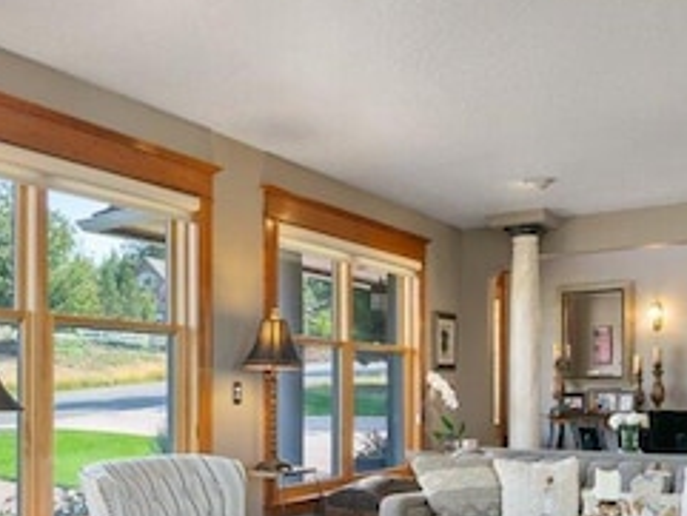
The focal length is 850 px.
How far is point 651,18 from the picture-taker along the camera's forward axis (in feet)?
11.6

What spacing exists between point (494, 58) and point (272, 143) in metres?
1.63

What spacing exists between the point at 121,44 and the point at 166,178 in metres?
0.96

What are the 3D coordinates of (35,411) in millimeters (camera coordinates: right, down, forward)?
(-1399, 699, 3675)

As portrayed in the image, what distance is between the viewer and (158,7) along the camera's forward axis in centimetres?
330

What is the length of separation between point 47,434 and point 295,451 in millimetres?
2242

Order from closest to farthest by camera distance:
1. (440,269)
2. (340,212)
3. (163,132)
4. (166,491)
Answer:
1. (166,491)
2. (163,132)
3. (340,212)
4. (440,269)

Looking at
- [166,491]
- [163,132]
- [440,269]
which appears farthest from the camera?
[440,269]

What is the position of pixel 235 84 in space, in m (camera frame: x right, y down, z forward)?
(-0.52, -0.79, 4.11)

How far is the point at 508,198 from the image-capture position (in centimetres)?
657

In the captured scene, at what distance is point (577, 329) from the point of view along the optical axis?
876 centimetres

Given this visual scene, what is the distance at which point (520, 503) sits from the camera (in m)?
4.35

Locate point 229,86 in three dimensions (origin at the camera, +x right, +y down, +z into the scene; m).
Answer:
(-0.56, -0.79, 4.15)

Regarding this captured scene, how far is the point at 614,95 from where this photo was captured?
14.4ft

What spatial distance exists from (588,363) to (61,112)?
20.6ft

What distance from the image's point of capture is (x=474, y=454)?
4830 millimetres

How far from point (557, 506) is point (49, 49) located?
10.6ft

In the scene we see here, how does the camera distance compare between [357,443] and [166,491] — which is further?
[357,443]

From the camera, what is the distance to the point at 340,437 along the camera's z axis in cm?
603

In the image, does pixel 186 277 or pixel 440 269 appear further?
pixel 440 269

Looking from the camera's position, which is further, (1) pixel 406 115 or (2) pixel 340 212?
(2) pixel 340 212

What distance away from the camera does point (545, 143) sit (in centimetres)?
522

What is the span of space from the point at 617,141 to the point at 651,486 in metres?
2.22
